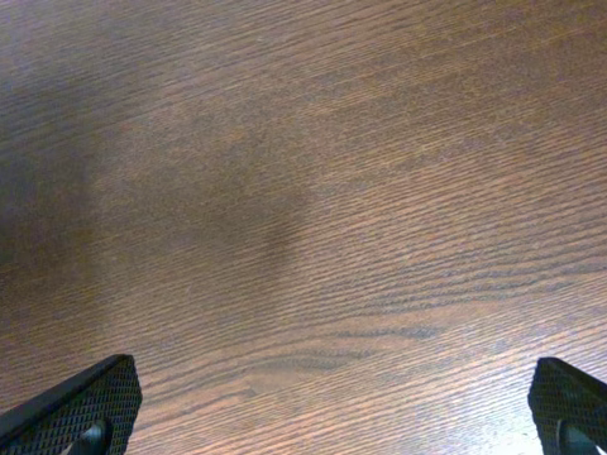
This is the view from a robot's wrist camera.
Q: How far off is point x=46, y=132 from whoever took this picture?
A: 252 millimeters
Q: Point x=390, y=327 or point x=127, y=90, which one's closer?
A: point x=390, y=327
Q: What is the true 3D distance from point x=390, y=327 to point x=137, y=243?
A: 145 millimeters
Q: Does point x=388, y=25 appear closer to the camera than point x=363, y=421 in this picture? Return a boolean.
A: false
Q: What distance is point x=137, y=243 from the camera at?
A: 232 millimeters
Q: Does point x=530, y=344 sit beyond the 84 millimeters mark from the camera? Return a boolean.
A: true
